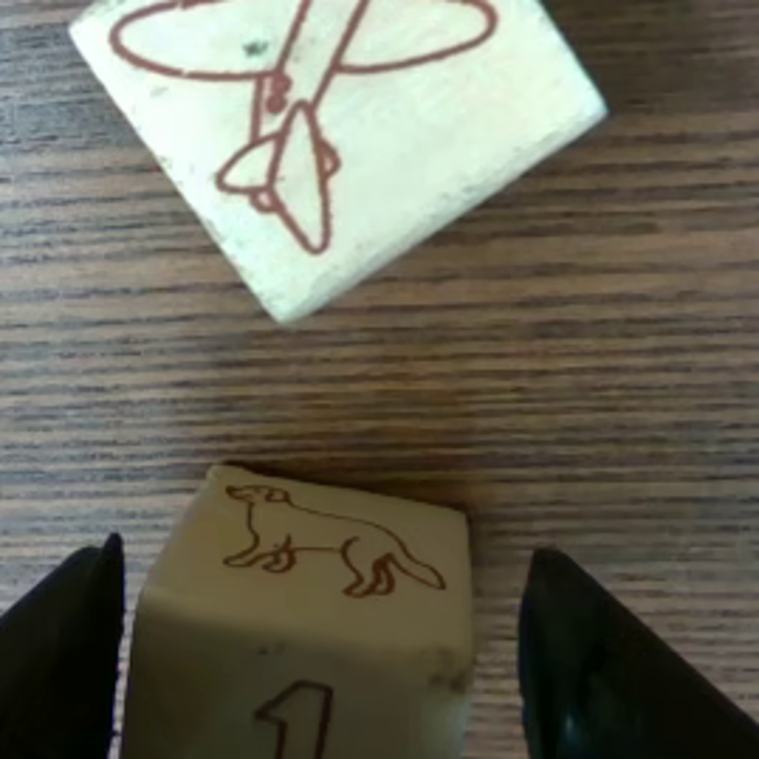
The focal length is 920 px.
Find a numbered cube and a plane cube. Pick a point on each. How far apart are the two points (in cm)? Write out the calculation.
Numbered cube: pixel (303, 653), depth ≈ 7.8 cm
Plane cube: pixel (334, 63), depth ≈ 6.8 cm
Gap across the image ≈ 4.8 cm
Depth gap = 7.8 - 6.8 = 1.0 cm
Straight-line distance = sqrt(gap across the image^2 + depth gap^2) = sqrt(4.8^2 + 1.0^2) = 4.9 cm
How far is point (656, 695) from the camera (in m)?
0.063
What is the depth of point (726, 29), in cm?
9.3
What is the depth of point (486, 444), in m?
0.105
